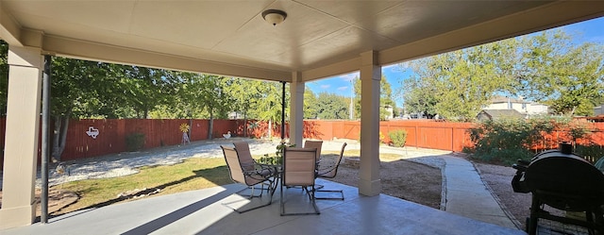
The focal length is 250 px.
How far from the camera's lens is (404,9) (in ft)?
7.68

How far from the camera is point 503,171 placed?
6766 mm

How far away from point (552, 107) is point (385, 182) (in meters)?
9.77

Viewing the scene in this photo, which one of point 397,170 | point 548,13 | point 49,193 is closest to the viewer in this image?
point 548,13

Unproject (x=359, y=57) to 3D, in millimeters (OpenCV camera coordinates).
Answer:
(944, -998, 4113)

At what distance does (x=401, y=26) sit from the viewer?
2.81m

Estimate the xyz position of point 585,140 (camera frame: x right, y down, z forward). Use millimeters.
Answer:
(7763, 620, 6812)

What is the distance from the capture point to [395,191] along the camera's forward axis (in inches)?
179

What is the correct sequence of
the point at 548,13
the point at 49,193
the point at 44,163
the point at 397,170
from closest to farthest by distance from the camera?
the point at 548,13
the point at 44,163
the point at 49,193
the point at 397,170

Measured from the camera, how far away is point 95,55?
335cm

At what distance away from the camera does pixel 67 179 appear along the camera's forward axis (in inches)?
208

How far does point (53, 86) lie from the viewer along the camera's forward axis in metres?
6.54

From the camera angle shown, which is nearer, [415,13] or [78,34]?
[415,13]

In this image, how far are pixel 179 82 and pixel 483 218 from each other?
10.7 meters

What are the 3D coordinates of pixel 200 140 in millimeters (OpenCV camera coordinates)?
(-5643, 1260, 13844)

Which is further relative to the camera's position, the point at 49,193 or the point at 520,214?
the point at 49,193

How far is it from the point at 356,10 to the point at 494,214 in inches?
129

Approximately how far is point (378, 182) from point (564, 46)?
448 inches

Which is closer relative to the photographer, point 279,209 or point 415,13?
point 415,13

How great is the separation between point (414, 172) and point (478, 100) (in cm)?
781

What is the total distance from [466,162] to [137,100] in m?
11.1

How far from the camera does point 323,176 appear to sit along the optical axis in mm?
3904

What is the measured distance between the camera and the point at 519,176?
2.61 metres
